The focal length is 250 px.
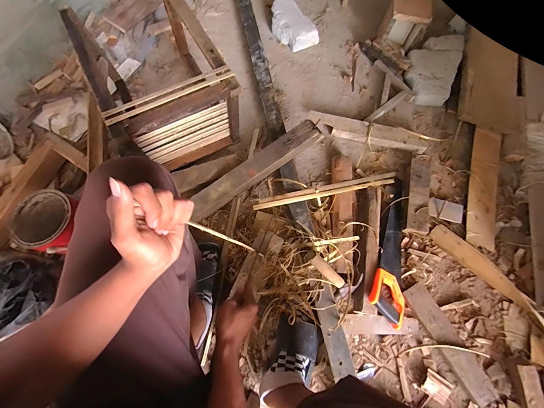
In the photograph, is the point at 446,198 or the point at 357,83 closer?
the point at 446,198

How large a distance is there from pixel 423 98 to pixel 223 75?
71.4cm

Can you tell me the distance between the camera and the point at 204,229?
0.375 meters

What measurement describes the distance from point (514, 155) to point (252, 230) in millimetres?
892

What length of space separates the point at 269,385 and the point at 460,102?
1.036 metres

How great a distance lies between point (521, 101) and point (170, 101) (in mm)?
1130

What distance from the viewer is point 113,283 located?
0.285 metres

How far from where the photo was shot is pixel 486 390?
631mm

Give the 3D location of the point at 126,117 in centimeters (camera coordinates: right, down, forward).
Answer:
(-31.2, -18.5, 53.0)

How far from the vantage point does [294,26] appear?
36.27 inches

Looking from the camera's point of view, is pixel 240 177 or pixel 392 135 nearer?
pixel 240 177

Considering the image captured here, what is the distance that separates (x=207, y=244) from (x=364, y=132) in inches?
24.53

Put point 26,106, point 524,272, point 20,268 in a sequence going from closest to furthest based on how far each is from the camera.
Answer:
point 20,268
point 524,272
point 26,106

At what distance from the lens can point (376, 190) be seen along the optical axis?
2.550 feet

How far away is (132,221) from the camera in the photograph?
24.2cm

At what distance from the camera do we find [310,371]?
65.2cm

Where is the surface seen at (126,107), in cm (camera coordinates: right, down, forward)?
(-31.5, -20.9, 53.5)

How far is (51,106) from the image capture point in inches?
34.03

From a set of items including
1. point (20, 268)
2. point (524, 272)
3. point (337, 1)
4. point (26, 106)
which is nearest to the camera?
point (20, 268)

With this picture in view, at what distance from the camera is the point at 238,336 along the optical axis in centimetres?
43.9

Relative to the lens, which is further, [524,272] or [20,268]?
[524,272]

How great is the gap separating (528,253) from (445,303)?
0.295m

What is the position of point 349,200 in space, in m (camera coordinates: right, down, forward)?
(0.241, -0.012, 0.767)
